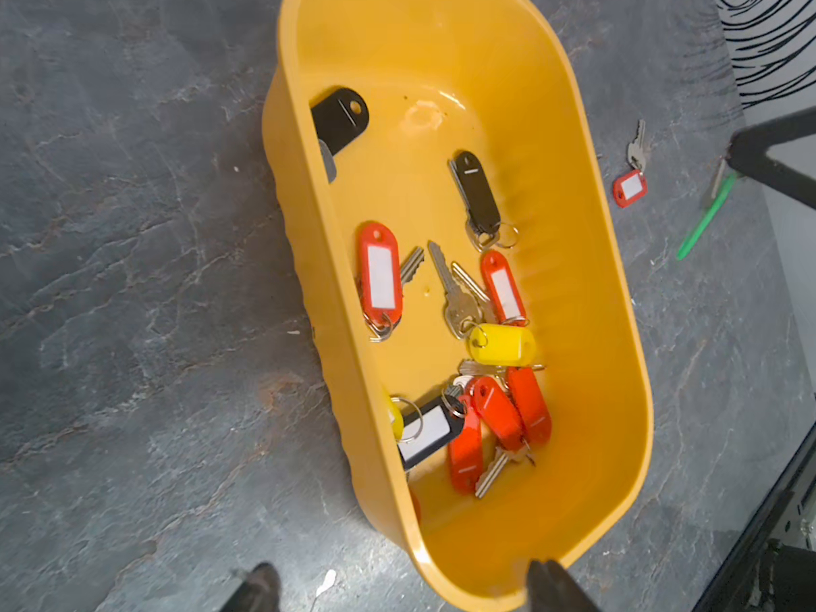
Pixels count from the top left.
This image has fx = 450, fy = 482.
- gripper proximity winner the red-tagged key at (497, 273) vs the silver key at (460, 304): silver key
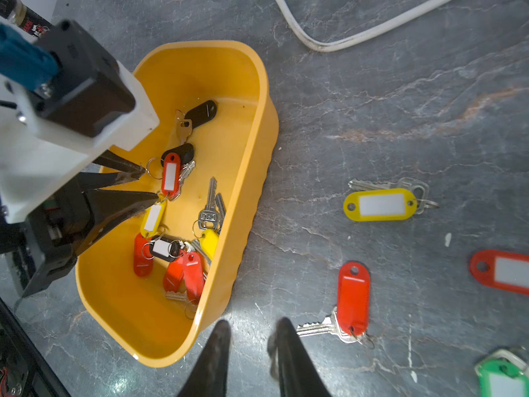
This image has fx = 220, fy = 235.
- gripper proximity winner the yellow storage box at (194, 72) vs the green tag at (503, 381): green tag
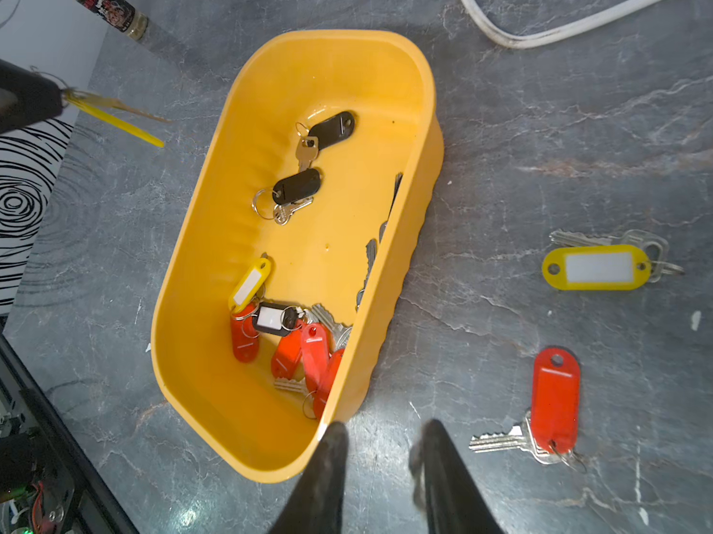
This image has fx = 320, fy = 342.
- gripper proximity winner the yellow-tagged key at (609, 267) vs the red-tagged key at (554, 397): red-tagged key
